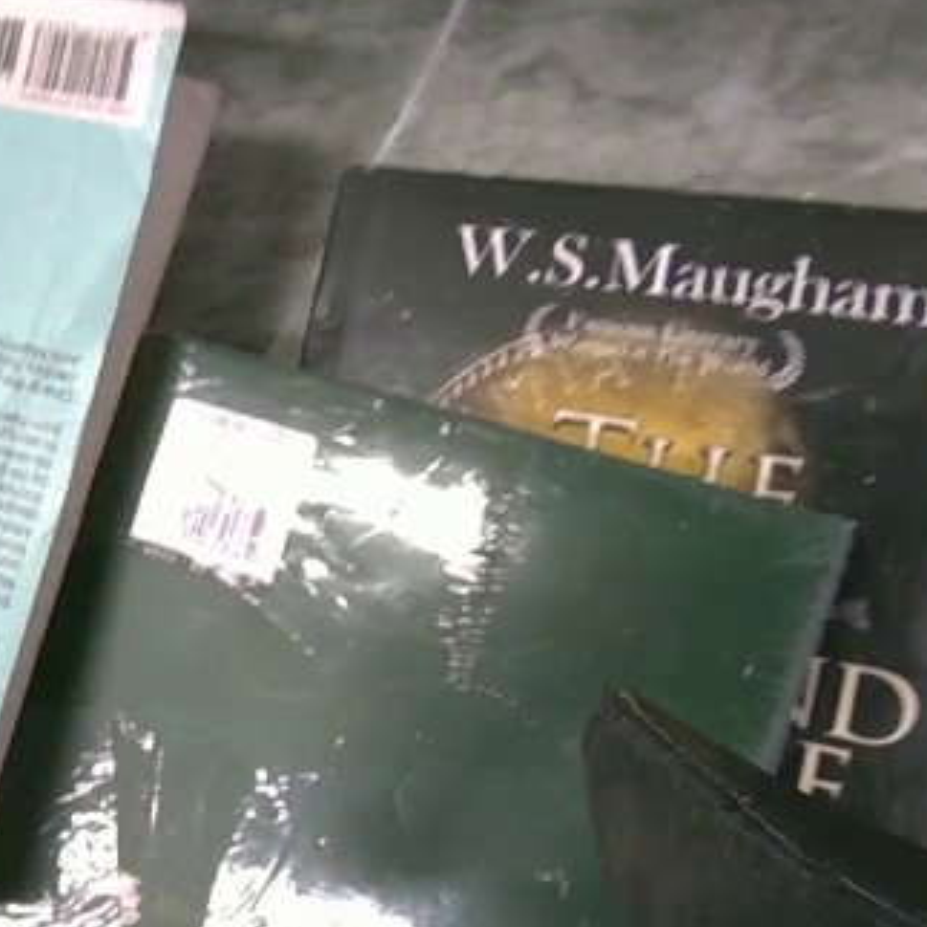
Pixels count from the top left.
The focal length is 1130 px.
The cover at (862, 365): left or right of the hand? Right
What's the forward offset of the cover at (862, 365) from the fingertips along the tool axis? 3.5 in
